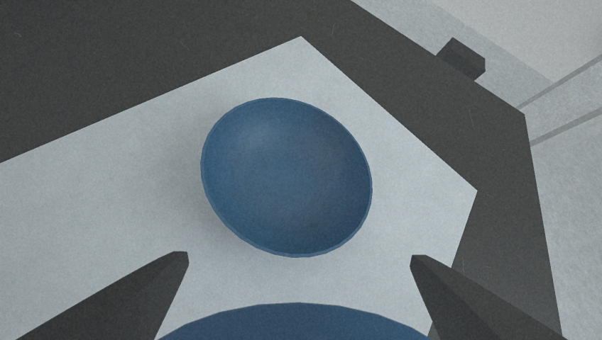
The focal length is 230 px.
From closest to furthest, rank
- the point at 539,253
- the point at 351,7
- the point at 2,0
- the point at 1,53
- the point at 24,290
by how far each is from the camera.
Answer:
the point at 24,290 < the point at 1,53 < the point at 2,0 < the point at 539,253 < the point at 351,7

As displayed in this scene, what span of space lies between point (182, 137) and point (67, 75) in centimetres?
14.0

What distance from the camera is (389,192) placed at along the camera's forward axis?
0.332 m

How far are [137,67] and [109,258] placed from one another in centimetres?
22.9

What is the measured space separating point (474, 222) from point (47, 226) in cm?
50.8

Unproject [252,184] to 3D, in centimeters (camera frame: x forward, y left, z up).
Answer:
(26.7, 5.6, -1.7)

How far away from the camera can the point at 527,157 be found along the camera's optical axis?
1.631 feet

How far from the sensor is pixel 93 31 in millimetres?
297

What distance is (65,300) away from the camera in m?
0.180

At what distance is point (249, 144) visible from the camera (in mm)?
279

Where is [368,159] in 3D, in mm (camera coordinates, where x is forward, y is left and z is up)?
(348, -100, 16)

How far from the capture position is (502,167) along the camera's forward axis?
1.481ft

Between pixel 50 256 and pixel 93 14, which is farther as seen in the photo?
pixel 93 14

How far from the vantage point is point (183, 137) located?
0.271 metres

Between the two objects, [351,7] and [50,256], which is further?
[351,7]

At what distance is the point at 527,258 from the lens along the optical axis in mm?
360

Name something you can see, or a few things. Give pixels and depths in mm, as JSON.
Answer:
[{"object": "bowl", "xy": [286, 177], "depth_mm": 285}]

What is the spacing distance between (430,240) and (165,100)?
1.271ft
